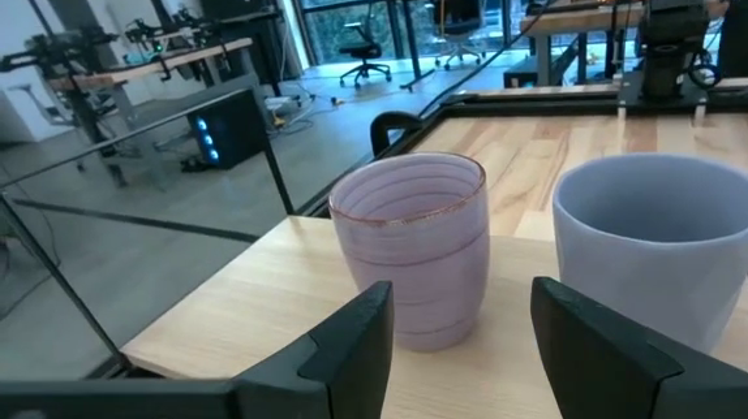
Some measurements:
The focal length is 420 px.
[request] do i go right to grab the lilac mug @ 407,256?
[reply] no
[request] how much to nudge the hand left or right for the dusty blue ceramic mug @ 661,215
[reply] Probably 12.1 centimeters right.
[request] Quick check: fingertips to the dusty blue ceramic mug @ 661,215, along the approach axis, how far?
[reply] Approximately 12.2 centimeters.
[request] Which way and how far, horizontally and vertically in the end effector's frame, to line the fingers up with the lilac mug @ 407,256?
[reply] It's 1.7 centimeters left and 3.1 centimeters down.
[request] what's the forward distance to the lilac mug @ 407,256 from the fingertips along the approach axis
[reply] I'd say 9.3 centimeters.
